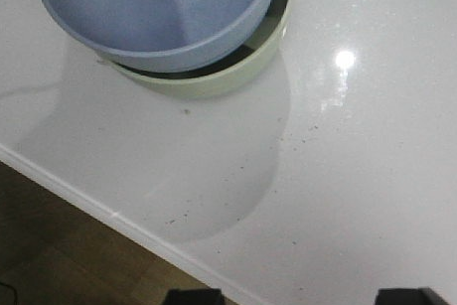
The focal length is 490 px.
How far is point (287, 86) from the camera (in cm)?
34.7
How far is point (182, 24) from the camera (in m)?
0.345
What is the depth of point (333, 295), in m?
0.301
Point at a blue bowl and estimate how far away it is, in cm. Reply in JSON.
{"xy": [156, 20], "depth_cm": 34.1}
